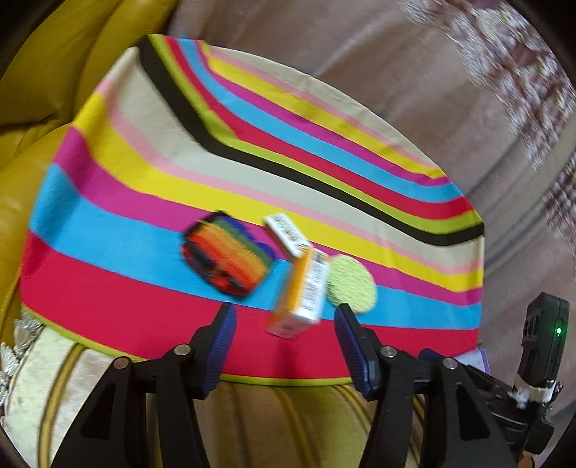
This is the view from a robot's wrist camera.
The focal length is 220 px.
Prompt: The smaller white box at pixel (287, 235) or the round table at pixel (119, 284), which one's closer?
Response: the round table

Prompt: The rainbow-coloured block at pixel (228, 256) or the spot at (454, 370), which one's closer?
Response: the spot at (454, 370)

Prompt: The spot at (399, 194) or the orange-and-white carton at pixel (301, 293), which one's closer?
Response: the orange-and-white carton at pixel (301, 293)

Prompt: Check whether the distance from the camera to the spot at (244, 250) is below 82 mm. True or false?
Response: false

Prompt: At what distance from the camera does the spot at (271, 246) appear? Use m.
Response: ~0.261 m

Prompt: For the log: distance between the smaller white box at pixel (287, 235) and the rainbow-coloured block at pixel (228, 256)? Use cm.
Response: ~9.3 cm

